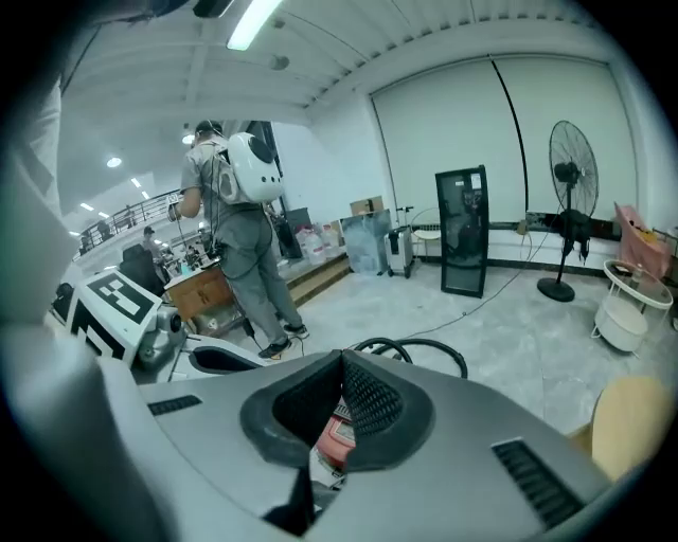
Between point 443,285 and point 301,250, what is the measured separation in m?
2.324

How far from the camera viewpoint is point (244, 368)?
0.470ft

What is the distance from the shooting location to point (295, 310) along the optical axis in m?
1.340

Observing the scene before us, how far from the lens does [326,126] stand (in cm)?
220.1

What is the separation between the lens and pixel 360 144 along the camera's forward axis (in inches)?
80.45

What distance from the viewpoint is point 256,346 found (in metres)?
1.271

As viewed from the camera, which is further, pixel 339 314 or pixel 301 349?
pixel 339 314

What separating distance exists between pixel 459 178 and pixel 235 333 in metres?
2.548

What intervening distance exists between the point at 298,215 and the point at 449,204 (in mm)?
2458

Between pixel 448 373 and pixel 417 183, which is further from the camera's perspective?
pixel 417 183

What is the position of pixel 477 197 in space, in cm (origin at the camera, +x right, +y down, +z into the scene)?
(102.5, -56.6, 92.1)

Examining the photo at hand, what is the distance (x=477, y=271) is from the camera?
1.132 metres

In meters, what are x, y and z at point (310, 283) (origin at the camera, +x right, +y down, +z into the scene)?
(-0.416, 0.151, 2.158)

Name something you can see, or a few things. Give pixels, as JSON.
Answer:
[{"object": "pedestal fan", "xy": [572, 202]}, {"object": "vacuum cleaner", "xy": [337, 439]}, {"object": "white backpack", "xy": [252, 170]}]

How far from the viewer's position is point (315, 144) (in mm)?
2515

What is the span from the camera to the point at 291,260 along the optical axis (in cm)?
283.5

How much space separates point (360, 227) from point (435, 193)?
1191 millimetres
